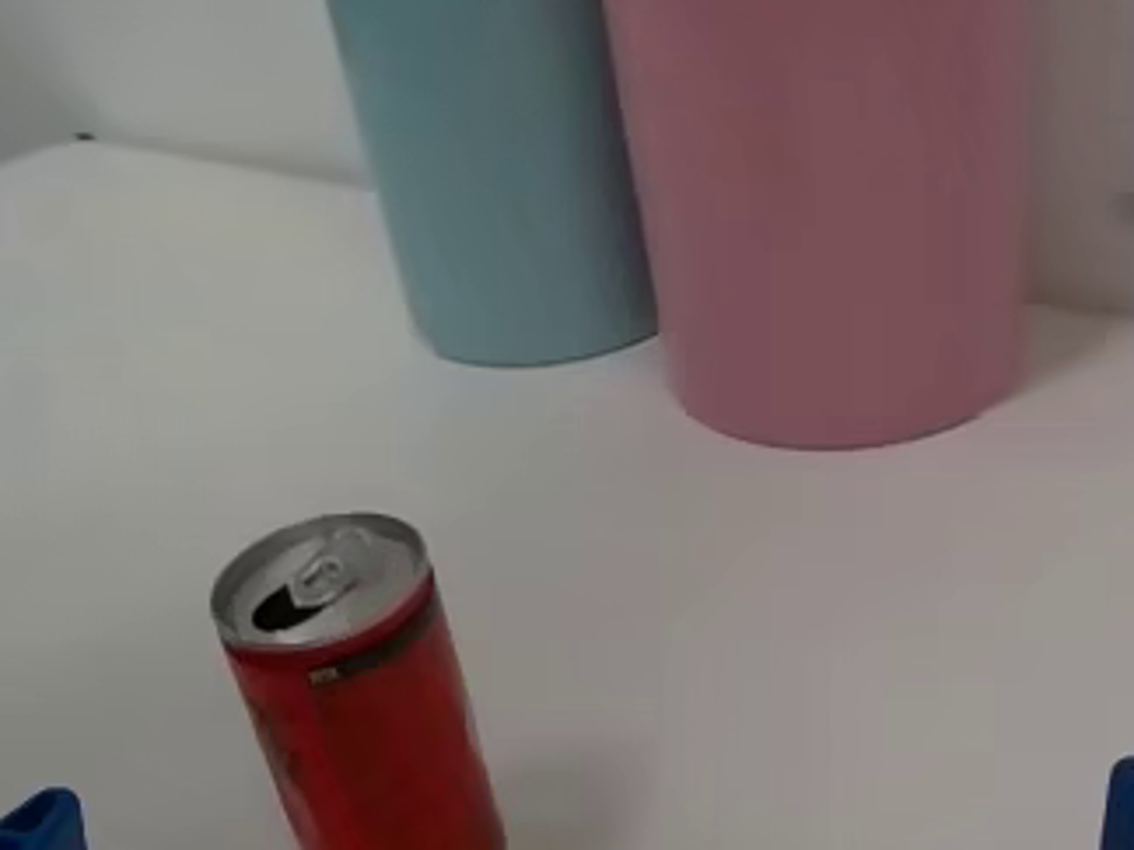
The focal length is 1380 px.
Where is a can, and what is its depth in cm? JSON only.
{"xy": [365, 722], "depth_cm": 31.7}
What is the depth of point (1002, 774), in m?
0.372
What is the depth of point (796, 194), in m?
0.480
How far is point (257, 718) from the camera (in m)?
0.324
